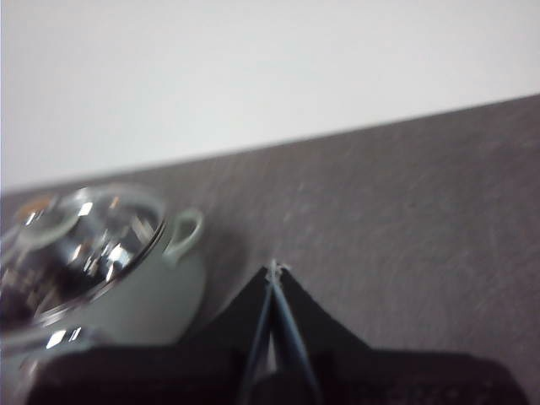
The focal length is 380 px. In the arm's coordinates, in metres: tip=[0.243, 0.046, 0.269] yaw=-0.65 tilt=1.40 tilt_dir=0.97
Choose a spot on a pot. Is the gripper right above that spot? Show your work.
Pot: pixel (102, 269)
Where the gripper would land: below the image
Gap right in the image ≈ -0.286 m
Gap up in the image ≈ 0.287 m
Image right, in the arm's axes = (cos(yaw), sin(yaw)) = (cos(-0.65), sin(-0.65)) = (0.796, -0.605)
Image up, in the arm's axes = (-sin(yaw), cos(yaw)) = (0.605, 0.796)
Move = gap right × image right + gap up × image up = -0.286 × (0.796, -0.605) + 0.287 × (0.605, 0.796) = (-0.054, 0.401) m
Goal = tip + move = (0.243, 0.046) + (-0.054, 0.401) = (0.189, 0.447) m
Distance to move = √((-0.054)² + 0.401²) = 0.405 m
Lined up (within 0.02 m)? 0.405 ≥ 0.02, so no
